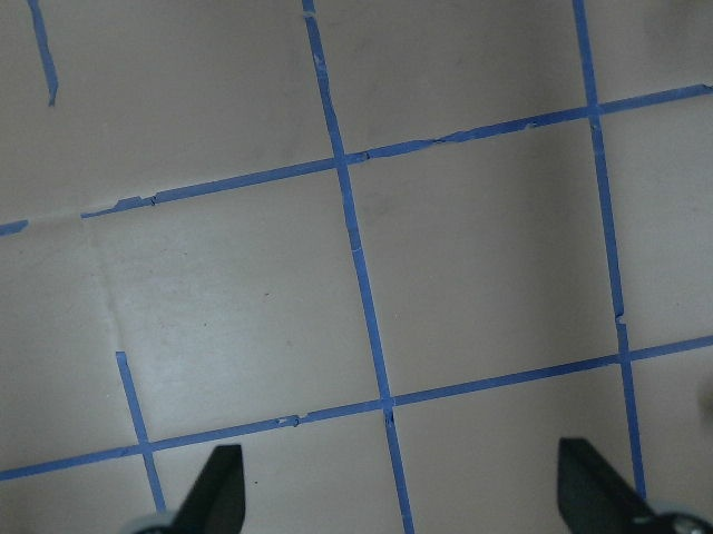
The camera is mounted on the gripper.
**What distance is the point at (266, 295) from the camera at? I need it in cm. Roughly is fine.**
Roughly 50 centimeters from the viewpoint.

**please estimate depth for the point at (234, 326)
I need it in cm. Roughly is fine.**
It's 51 centimeters away.

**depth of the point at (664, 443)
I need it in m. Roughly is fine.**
The camera is 0.53 meters from the point at (664, 443).

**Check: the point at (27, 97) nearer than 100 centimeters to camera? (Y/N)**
Y

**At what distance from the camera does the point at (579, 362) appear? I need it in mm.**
514 millimeters, roughly.

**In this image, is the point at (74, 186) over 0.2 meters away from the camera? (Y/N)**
Y

